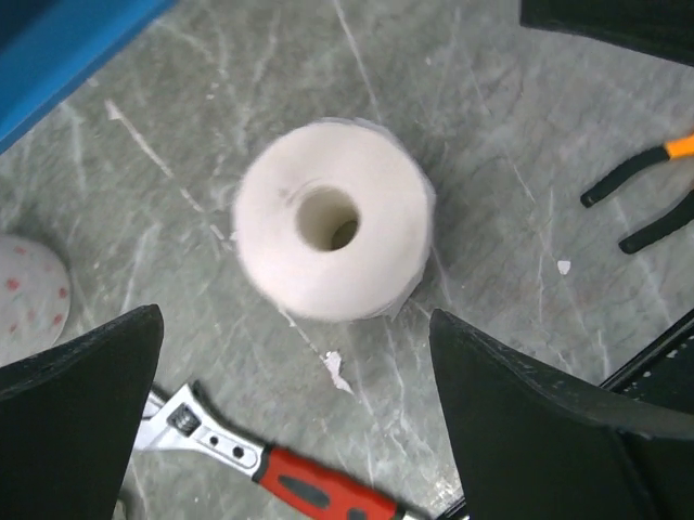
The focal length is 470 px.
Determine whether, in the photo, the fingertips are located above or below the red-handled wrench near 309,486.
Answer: above
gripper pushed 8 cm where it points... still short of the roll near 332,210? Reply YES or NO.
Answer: YES
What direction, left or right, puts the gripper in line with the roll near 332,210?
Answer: right
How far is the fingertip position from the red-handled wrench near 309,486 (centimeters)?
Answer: 23.0 cm
